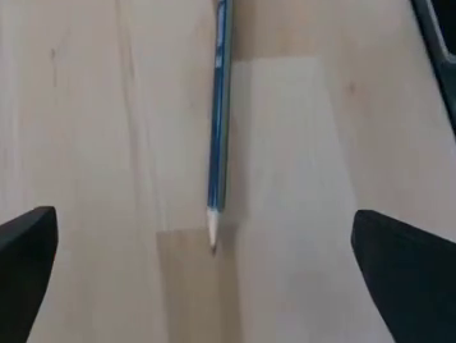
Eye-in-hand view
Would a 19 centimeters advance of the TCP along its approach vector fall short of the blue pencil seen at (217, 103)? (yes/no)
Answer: No
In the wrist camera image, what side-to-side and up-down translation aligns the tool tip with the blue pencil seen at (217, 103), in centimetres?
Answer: right: 0.7 / up: 1.7
